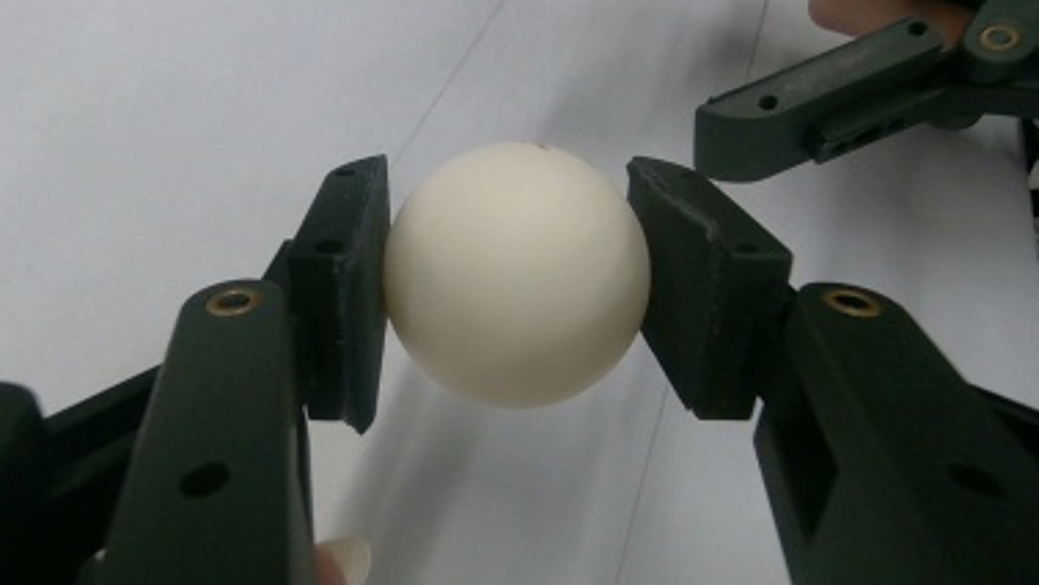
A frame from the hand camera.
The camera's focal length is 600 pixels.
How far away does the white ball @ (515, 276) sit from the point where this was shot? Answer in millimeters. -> 68
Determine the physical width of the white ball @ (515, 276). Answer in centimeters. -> 3.5
